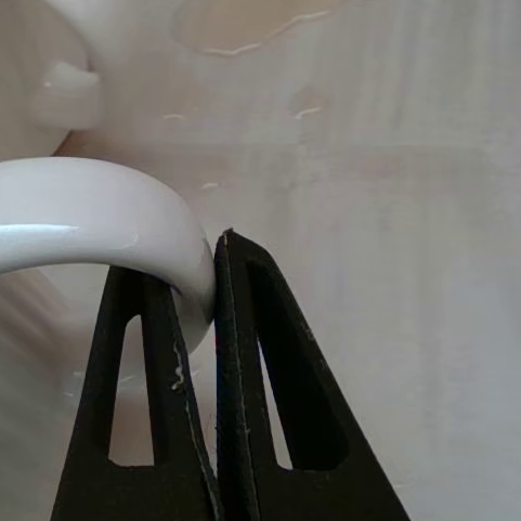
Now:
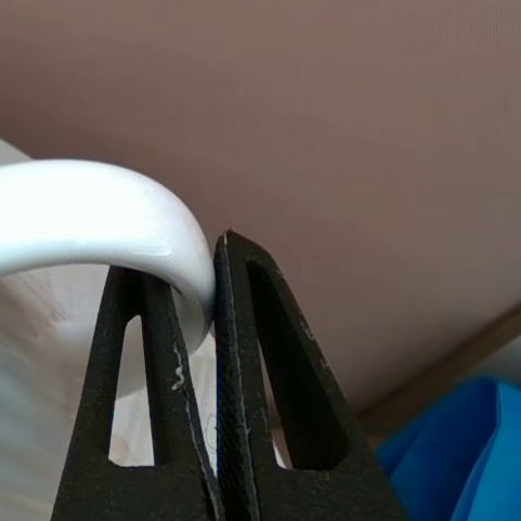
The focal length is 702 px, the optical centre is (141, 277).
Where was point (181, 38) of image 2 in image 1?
out of view
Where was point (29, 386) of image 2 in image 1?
moved
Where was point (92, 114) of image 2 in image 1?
out of view
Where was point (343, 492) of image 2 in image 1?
on the gripper
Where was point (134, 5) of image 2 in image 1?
out of view
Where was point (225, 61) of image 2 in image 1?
out of view
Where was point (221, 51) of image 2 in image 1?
out of view
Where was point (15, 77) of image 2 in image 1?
out of view
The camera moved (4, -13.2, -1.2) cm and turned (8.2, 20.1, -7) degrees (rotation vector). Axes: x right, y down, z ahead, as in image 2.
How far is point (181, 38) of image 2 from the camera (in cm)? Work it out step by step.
Same point in image 1: out of view, so can't triangulate
Estimated depth ≈ 35.1 cm
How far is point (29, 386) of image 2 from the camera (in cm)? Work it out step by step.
Same point in image 1: it moved, so can't triangulate
Estimated depth ≈ 11.7 cm
